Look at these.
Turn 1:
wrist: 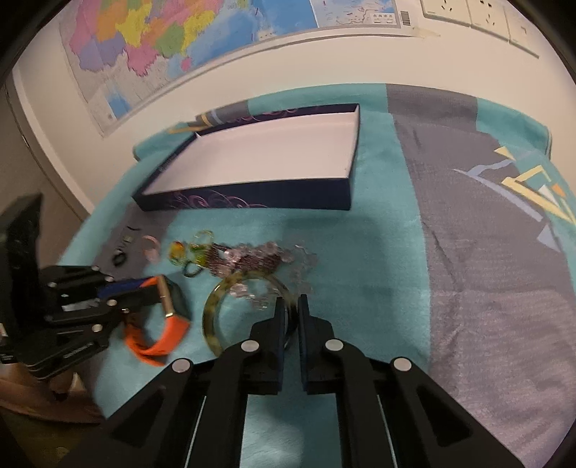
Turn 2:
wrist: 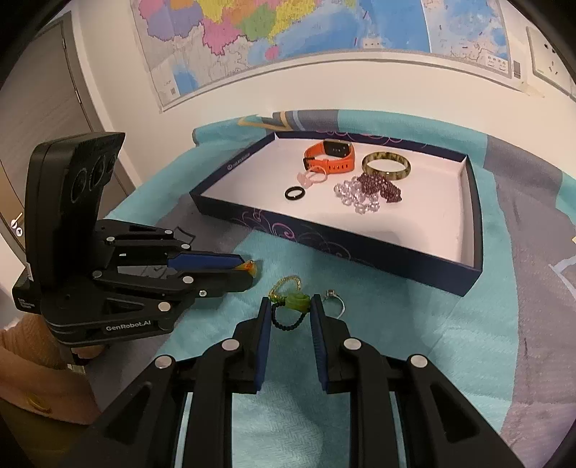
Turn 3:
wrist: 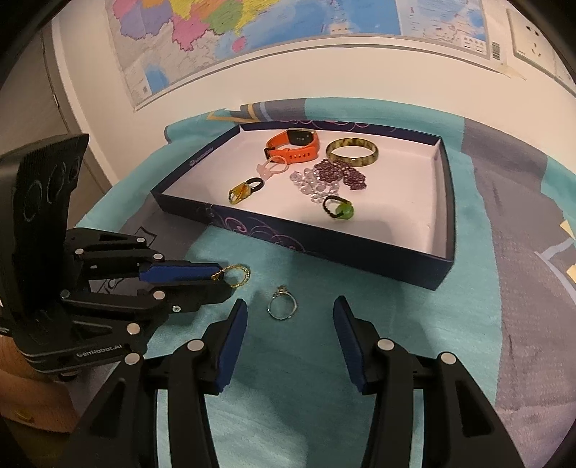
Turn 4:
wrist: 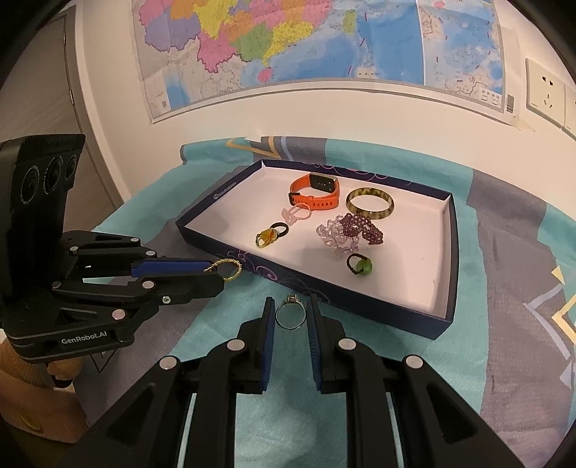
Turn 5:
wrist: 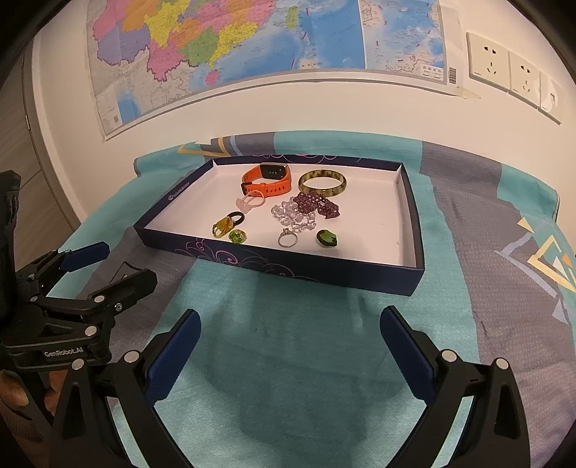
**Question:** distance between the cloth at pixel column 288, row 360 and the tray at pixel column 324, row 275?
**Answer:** Best guess: 6.7 cm.

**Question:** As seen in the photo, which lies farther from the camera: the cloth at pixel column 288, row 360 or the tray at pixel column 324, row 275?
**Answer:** I'd go with the tray.

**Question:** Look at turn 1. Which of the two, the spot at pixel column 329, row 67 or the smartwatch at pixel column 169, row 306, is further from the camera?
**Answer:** Probably the spot at pixel column 329, row 67.

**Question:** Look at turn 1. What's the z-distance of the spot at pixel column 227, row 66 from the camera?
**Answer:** Estimated at 30.8 cm.

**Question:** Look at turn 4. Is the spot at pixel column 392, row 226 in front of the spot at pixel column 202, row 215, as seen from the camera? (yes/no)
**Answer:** Yes

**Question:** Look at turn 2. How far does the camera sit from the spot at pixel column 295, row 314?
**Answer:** I'd say 14.8 cm.

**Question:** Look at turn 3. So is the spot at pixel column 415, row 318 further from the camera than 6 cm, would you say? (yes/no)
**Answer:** Yes

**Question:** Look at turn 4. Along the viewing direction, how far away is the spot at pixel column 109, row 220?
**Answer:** 36.5 cm from the camera.

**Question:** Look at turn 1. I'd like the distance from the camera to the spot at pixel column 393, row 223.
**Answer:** Roughly 15.2 cm from the viewpoint.

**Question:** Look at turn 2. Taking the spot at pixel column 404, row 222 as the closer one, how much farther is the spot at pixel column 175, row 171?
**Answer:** Around 24.2 cm, I think.

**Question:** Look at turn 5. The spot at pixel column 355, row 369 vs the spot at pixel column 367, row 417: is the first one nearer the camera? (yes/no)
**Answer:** No

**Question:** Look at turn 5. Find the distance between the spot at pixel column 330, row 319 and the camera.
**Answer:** About 14.7 cm.

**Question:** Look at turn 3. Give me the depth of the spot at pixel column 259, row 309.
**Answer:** 13.7 cm from the camera.

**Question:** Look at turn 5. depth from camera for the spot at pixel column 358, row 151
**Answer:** Its depth is about 32.3 cm.

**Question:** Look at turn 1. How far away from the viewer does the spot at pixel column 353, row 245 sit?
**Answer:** Around 15.1 cm.

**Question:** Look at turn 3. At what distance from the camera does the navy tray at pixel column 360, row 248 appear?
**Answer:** Maybe 12.3 cm.

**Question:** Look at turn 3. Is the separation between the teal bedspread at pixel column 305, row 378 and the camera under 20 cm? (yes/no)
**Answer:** Yes

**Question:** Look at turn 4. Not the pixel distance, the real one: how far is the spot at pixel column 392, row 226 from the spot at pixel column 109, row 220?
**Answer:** That's roughly 53.1 cm.

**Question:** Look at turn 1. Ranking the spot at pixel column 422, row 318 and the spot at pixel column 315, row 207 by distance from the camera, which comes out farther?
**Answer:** Farther: the spot at pixel column 315, row 207

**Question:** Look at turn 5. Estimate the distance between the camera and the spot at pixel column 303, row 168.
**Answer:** I'd say 30.0 cm.

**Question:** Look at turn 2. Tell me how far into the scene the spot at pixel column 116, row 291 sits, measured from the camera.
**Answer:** It's 9.7 cm away.

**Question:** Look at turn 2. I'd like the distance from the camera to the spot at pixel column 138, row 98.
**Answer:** Around 57.0 cm.

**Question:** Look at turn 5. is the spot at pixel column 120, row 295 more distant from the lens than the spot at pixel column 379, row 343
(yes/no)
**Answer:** No

